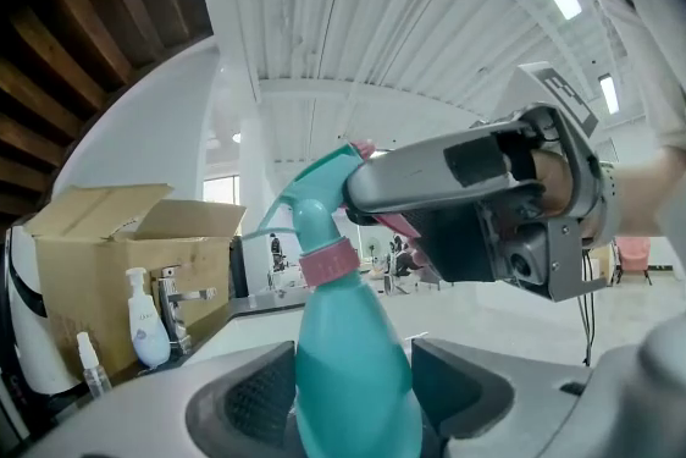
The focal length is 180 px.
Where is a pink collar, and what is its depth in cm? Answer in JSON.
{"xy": [330, 264], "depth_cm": 10.2}
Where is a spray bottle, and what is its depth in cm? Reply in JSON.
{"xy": [355, 395], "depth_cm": 8.5}
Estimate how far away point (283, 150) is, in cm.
276.5
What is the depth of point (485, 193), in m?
0.070
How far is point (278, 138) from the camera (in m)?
2.420
